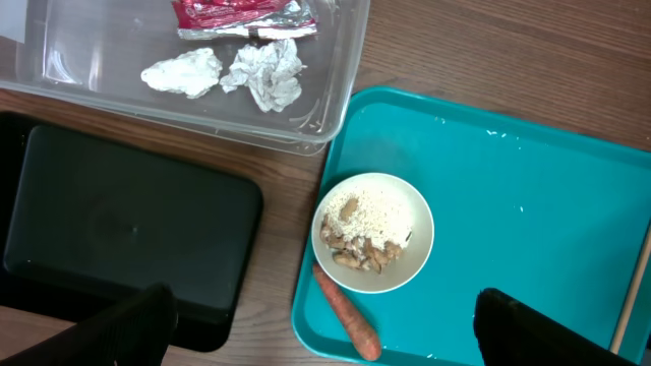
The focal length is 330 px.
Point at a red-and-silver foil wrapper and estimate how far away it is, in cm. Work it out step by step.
Location: (268, 19)
Edges: (178, 19), (314, 19)
Size in pixels = 314 - 178 = 136 px
True size ≈ 12.3 cm
Depth = focal length · true size / size in pixels = 330 · 12.3 / 136 = 29.8 cm
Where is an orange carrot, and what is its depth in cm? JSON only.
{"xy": [364, 339], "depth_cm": 35.1}
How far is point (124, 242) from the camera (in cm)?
35.5
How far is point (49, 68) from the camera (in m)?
0.334
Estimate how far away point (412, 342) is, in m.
0.383
